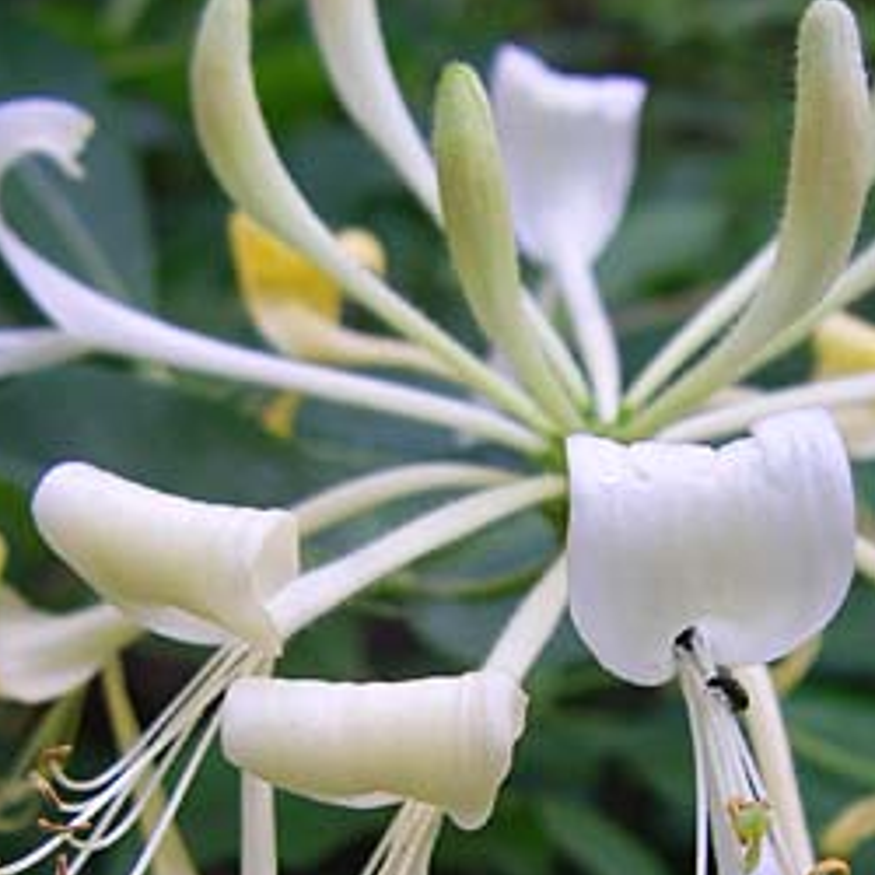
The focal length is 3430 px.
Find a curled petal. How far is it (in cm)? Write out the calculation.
Location: (379, 740)
Edges: (225, 733), (512, 747)
Apparent span = sqrt((512 - 225)^2 + (747 - 733)^2) = 287 px
Physical span: about 1.4 cm
Distance = focal length * physical span / apparent span = 3430 * 1.4 / 287 = 16.7 cm
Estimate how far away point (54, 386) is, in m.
0.221
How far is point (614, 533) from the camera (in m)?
0.168
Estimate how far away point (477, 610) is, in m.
0.231
